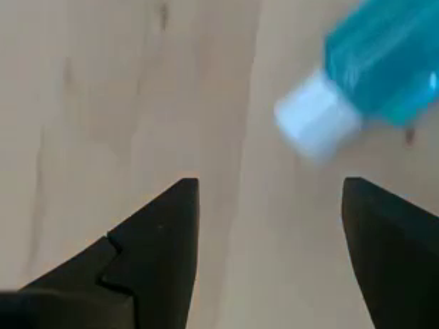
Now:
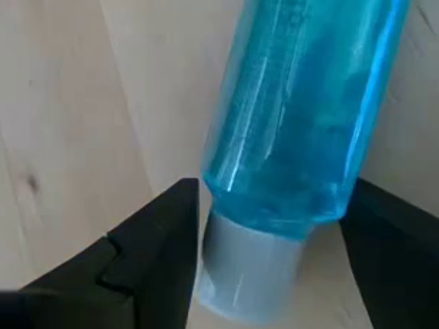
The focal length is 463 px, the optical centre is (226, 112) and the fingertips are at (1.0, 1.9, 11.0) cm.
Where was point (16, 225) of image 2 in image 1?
[139, 39]
